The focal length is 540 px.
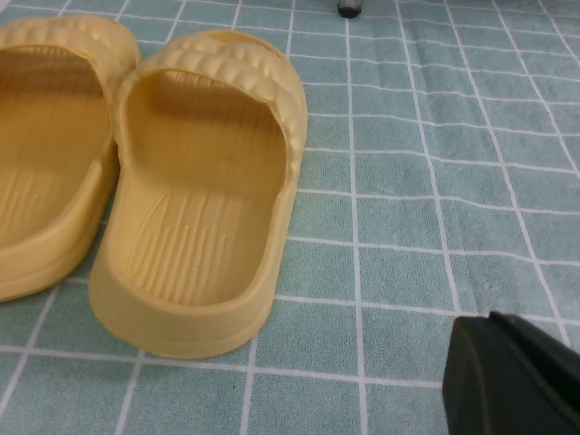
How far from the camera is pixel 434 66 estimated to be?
43.5cm

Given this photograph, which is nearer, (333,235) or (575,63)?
(333,235)

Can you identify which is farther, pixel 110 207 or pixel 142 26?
pixel 142 26

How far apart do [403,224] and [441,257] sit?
28 mm

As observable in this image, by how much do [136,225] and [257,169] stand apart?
7.7 cm

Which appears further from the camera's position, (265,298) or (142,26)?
(142,26)

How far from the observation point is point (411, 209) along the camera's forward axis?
315 mm

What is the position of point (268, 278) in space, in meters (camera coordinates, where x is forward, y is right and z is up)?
(0.241, -0.010, -0.027)

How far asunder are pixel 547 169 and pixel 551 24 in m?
0.227

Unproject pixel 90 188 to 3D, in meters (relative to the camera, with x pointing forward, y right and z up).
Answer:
(0.270, -0.100, 0.014)

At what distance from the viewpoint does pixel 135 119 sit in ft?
0.974

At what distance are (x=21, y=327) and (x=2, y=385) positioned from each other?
0.092ft

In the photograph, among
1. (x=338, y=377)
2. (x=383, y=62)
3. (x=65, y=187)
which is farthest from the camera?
(x=383, y=62)

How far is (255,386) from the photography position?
0.228 m

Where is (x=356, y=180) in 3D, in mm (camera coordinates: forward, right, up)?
(329, 40, 22)

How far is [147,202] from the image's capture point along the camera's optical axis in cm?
28.2

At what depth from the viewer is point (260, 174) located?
0.304 metres

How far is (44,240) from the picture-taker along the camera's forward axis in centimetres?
23.8

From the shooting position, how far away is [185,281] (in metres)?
0.247

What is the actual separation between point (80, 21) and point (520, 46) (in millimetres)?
353

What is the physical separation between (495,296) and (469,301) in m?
0.014

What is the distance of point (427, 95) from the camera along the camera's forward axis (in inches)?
16.00

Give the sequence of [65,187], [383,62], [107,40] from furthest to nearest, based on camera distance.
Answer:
1. [383,62]
2. [107,40]
3. [65,187]
